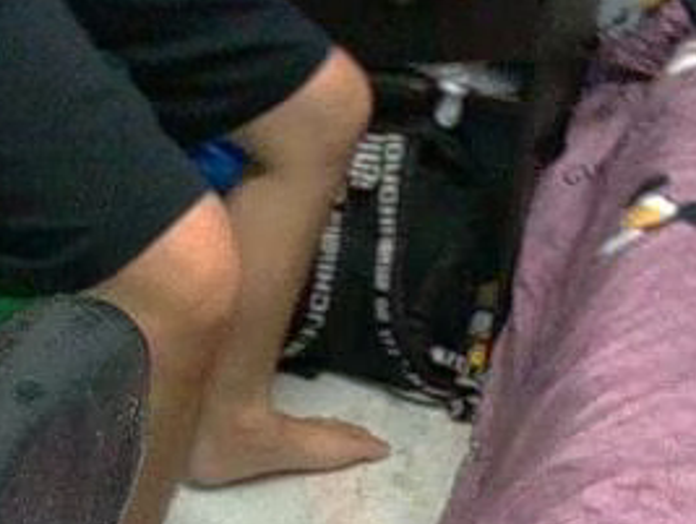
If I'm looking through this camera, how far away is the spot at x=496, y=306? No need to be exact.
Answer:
49 in
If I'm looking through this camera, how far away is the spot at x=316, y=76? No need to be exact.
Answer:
37 in
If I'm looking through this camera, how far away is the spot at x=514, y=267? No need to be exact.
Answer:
49 in
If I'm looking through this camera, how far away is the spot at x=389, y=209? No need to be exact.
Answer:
47 in
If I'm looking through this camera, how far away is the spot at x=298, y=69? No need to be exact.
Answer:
36 in
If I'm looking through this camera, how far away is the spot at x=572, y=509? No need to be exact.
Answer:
23 in
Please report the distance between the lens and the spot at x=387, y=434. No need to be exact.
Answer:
50 in
